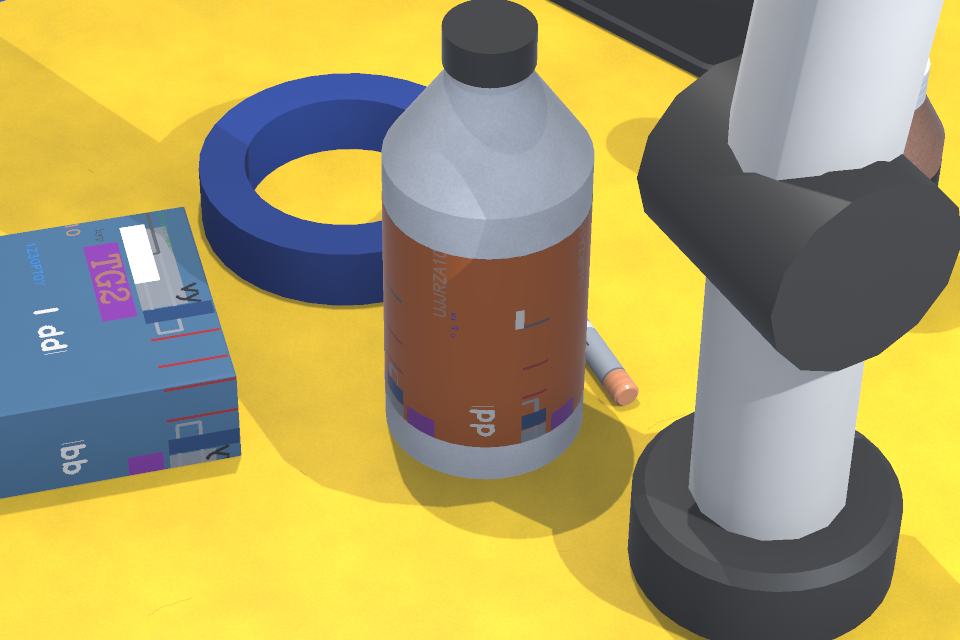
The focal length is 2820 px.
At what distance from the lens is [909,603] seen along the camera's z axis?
0.92m

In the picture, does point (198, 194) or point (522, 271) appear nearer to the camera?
point (522, 271)

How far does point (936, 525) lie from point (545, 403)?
0.449ft

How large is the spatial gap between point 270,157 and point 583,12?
16.0cm

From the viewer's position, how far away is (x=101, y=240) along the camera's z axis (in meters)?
0.99

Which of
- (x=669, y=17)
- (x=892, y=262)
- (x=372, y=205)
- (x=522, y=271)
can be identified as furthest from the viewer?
(x=669, y=17)

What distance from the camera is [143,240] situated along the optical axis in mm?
991

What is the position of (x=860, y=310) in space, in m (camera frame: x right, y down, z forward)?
(0.110, -0.003, 0.816)

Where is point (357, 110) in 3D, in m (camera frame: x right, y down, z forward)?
(-0.047, -0.080, 1.082)

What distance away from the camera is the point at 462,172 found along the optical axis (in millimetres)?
882

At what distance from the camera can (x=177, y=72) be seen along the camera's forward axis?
3.711 ft

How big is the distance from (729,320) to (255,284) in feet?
0.81

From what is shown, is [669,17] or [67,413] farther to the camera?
[669,17]

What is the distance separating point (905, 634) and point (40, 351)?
301 millimetres

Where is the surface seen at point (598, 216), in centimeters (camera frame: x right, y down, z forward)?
(4.5, -3.9, 106.5)

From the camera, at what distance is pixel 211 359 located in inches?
37.18

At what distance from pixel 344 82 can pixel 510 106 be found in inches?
8.58

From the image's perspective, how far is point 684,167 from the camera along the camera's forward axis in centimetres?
82.3

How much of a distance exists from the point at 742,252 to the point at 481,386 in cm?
15.2

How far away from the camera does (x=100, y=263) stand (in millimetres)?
981

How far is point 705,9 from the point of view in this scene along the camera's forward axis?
3.784 ft

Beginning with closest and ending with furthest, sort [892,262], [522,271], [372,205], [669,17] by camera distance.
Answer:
[892,262]
[522,271]
[372,205]
[669,17]

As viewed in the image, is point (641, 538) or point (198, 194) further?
point (198, 194)
